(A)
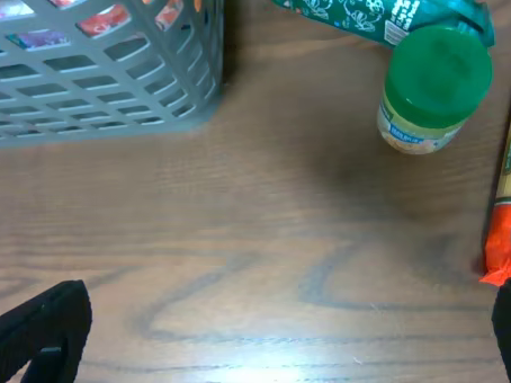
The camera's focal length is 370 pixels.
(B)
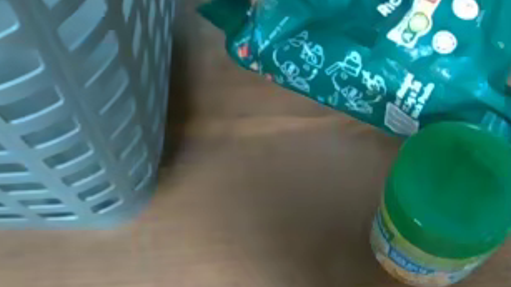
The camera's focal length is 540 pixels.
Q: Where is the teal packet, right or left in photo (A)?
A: right
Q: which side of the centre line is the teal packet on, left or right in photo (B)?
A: right
